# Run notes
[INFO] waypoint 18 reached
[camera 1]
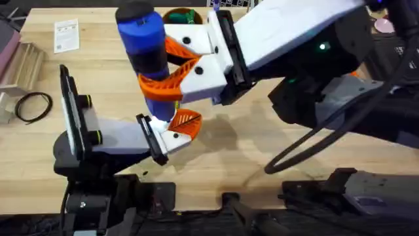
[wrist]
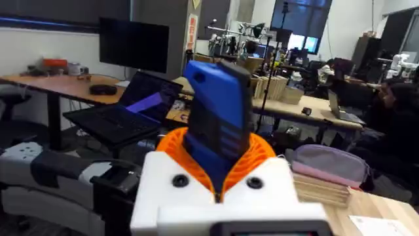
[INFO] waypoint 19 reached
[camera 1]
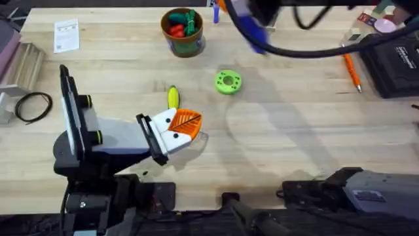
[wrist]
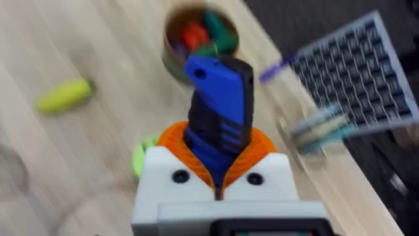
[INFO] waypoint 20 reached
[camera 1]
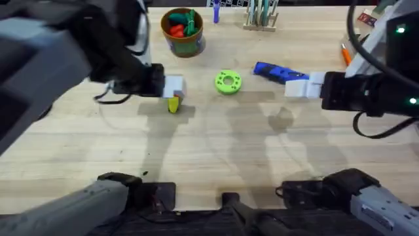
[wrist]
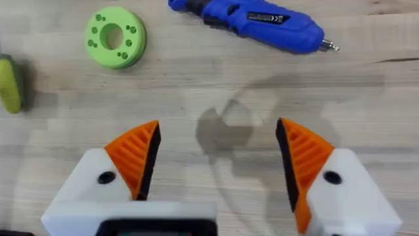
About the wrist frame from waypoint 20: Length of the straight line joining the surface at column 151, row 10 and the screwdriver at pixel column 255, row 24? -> 0.5 feet
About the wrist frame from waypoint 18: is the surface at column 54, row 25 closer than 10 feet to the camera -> yes
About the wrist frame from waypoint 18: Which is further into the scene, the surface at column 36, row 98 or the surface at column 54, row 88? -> the surface at column 36, row 98
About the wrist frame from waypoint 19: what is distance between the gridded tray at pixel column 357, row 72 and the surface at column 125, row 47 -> 4.4 feet
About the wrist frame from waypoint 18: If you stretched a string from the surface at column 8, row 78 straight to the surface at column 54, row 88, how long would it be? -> 1.1 feet
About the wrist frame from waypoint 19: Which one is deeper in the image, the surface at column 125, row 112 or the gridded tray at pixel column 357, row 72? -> the gridded tray at pixel column 357, row 72
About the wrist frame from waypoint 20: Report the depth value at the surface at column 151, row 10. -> 1.2 feet
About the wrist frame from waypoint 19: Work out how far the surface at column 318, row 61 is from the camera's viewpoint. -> 5.0 feet
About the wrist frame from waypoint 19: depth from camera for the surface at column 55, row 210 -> 1.2 feet
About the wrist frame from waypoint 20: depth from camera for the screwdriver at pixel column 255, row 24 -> 1.0 feet
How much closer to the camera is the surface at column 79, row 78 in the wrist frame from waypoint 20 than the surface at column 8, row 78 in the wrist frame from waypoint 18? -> 4.0 feet
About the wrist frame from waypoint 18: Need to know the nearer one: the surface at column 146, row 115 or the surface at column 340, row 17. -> the surface at column 146, row 115
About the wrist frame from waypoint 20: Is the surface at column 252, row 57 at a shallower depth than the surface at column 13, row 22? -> yes
